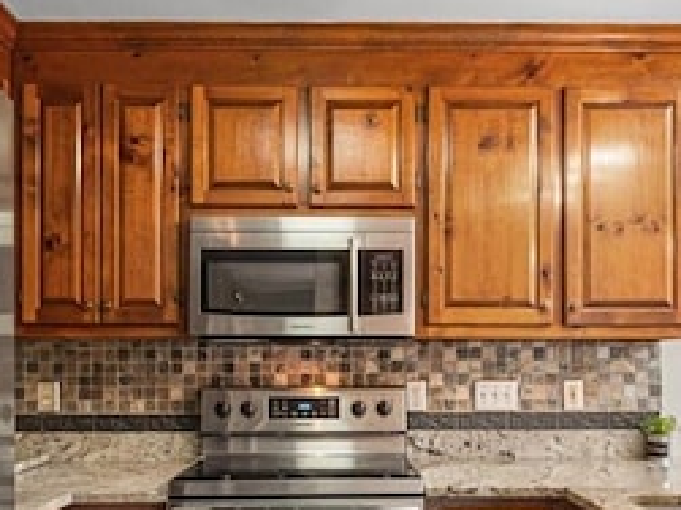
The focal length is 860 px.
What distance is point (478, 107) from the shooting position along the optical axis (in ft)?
9.84

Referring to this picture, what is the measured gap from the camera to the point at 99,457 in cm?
308

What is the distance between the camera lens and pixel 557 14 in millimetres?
2914

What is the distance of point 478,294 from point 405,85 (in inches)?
29.4

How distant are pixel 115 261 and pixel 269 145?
2.13 ft

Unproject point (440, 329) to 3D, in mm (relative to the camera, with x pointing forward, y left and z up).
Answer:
(2904, -341, -260)

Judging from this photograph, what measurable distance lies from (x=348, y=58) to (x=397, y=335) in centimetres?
95

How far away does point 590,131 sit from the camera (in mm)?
3008

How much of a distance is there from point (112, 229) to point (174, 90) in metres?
0.51

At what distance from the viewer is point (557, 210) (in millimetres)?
2971

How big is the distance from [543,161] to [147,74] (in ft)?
4.49

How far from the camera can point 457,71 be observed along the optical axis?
3024 mm

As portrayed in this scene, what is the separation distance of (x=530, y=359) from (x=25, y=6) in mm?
2084

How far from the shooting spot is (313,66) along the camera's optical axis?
301cm

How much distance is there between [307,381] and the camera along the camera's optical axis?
312cm

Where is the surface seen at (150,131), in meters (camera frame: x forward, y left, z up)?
(2.97, 0.63, 0.40)

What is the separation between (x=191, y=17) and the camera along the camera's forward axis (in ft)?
9.62

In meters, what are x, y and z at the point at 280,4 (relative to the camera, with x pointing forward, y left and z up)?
(2.83, 0.19, 0.77)
